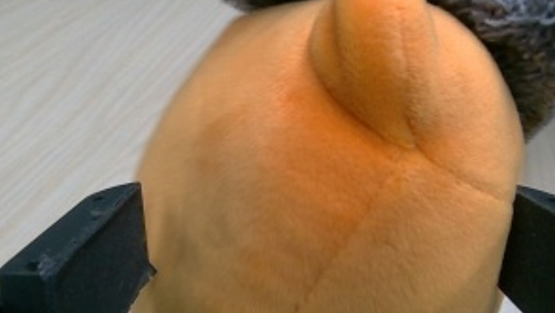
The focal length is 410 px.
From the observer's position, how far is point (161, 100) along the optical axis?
0.291m

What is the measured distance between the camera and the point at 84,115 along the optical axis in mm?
278

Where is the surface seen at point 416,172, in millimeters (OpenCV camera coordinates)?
(24, 3, 71)

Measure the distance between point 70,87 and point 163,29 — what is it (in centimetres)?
10.7

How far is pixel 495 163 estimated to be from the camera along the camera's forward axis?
0.075 meters

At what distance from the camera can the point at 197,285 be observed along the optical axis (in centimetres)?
9.3

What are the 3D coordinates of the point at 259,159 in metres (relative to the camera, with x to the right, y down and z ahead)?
(-0.003, 0.001, 0.076)

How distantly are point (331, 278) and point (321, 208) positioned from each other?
0.041 feet

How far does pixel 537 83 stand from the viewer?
0.336 feet

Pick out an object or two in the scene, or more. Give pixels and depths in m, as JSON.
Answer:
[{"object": "orange plush", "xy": [325, 232], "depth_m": 0.072}]

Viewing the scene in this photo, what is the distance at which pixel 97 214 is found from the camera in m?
0.075

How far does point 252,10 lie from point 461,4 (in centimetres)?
5.2

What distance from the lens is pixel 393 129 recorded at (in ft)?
0.232

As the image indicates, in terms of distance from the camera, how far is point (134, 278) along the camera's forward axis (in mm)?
86

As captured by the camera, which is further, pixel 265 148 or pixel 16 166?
pixel 16 166

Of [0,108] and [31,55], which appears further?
[31,55]

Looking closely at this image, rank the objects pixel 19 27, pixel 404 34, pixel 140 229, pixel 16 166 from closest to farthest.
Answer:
1. pixel 404 34
2. pixel 140 229
3. pixel 16 166
4. pixel 19 27

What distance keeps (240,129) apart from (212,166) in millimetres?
16
